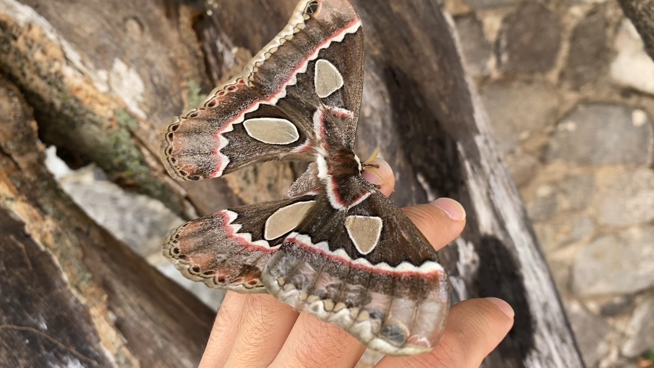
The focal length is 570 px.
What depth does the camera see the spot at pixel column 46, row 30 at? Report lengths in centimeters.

71.6 cm.

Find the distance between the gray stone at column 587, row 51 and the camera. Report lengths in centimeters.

101.3 cm.

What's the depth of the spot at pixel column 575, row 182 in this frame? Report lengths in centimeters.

114.7 cm.

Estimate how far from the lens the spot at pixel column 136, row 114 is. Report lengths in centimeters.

76.5 cm.

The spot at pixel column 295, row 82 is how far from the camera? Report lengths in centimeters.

64.8 cm.

